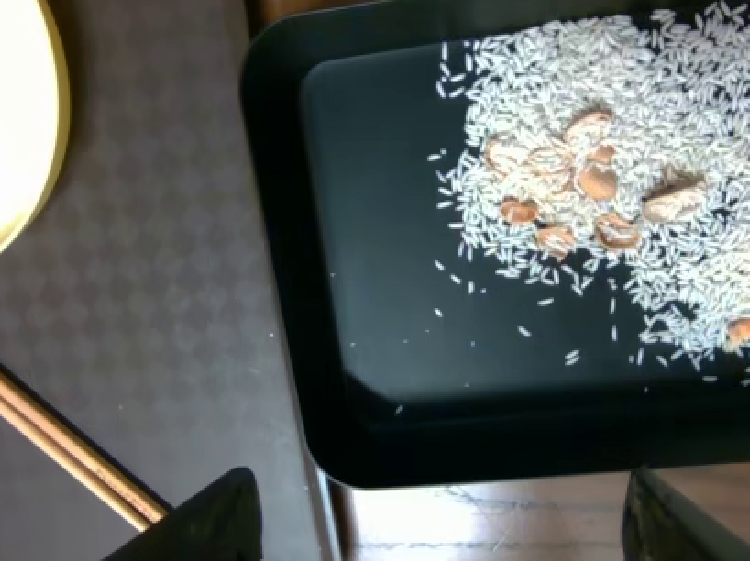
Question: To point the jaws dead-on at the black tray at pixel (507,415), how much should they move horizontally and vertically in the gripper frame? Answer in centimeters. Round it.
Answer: right by 3 / down by 9

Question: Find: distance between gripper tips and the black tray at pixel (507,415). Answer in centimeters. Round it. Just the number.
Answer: 19

